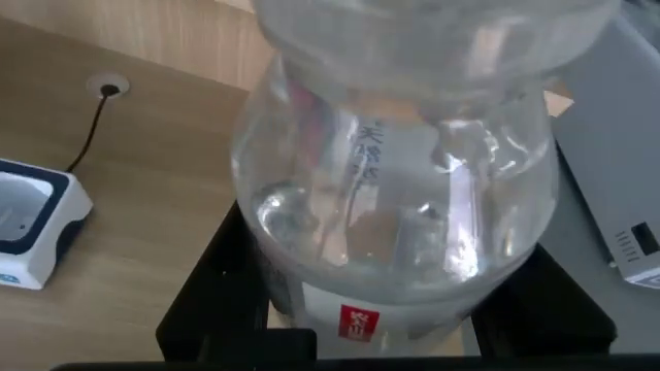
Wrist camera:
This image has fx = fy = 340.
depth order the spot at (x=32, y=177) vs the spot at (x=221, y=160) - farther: the spot at (x=221, y=160)
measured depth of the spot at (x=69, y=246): 36.9 centimetres
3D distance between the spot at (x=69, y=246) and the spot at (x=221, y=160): 20.3 centimetres
